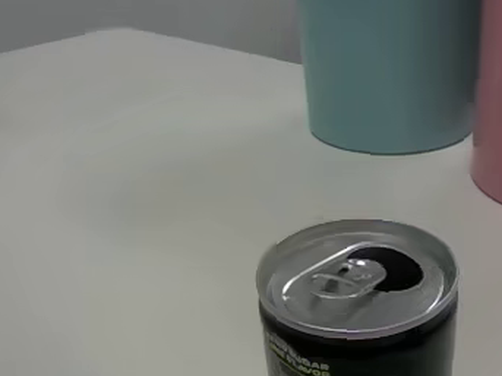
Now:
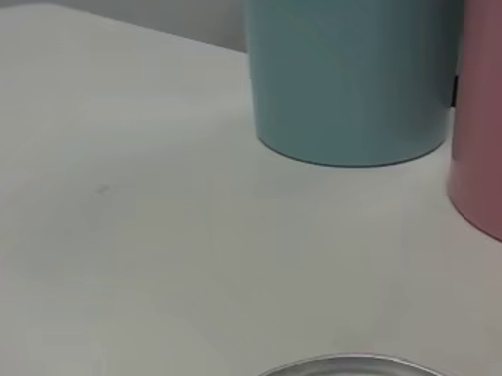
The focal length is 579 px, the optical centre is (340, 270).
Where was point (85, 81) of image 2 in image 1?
[164, 91]
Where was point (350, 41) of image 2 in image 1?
[386, 47]
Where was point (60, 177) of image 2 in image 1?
[150, 166]
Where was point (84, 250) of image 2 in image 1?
[172, 218]
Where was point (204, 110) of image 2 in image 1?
[264, 112]
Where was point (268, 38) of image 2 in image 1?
[319, 48]
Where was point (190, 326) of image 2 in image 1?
[257, 269]
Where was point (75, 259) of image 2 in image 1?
[165, 224]
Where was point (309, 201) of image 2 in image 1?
[352, 180]
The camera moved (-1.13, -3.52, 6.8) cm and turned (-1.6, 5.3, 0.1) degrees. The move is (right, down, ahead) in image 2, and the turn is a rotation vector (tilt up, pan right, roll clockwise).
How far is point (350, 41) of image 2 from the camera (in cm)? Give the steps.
Match in image 1: (386, 47)
Lens distortion: small
With the camera's turn undone = (386, 47) rotated by (1.6, -5.3, -0.1) degrees = (332, 29)
Shift in x = 332 − 350 = -18 px
Pixels from centre = 332 − 340 = -8 px
Depth = (focal length × move right − pixels from centre × move ahead) / shift = (579 × (-1.13) − (-8) × 6.8) / (-18) = (-654.27 − (-54.4)) / (-18) = -599.87 / (-18) = 33.3 cm
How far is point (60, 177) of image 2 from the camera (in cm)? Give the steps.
Match in image 1: (150, 166)
Lens distortion: small
With the camera's turn undone = (150, 166) rotated by (1.6, -5.3, -0.1) degrees = (87, 146)
Shift in y = 146 − 177 = -31 px
Pixels from centre = 146 − 270 = -124 px
Depth = (focal length × move down − pixels from centre × move ahead) / shift = (579 × (-3.52) − (-124) × 6.8) / (-31) = (-2038.08 − (-843.2)) / (-31) = -1194.88 / (-31) = 38.5 cm
